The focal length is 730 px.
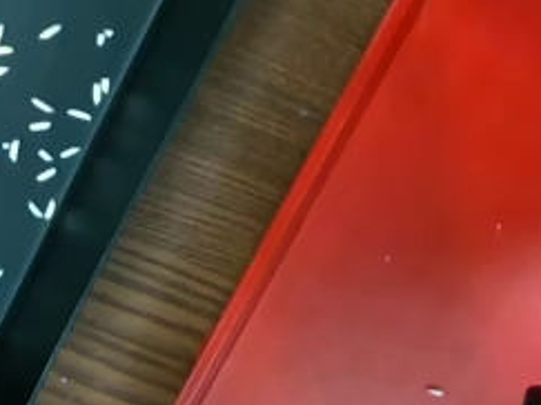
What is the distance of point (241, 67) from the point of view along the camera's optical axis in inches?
8.37

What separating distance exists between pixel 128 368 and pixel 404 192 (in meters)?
0.11

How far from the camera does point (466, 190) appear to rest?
0.24m

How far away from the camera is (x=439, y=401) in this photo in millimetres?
274

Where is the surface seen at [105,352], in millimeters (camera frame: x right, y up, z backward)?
(-53, -48, -235)

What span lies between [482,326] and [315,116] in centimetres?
10.4

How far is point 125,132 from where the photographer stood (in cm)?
19.9

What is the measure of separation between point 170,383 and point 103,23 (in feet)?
0.40

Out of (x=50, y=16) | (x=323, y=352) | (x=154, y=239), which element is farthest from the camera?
(x=323, y=352)

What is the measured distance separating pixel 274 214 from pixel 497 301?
0.303 ft

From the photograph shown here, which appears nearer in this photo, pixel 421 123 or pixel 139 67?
pixel 139 67

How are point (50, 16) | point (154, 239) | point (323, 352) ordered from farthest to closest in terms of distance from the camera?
point (323, 352) > point (154, 239) > point (50, 16)

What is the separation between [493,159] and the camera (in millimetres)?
243

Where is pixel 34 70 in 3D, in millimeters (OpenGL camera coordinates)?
(-65, 36, -194)

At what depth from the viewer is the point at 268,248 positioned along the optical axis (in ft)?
0.75

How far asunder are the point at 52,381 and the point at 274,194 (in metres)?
0.09

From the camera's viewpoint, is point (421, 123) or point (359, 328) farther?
point (359, 328)

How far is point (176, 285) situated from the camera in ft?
0.76

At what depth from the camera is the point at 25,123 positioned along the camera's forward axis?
199 mm

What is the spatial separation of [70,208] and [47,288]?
0.02 metres

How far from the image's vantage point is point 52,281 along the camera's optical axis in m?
0.21

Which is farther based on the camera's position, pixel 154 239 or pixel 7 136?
pixel 154 239

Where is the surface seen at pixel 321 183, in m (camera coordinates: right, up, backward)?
(0.016, 0.006, -0.230)
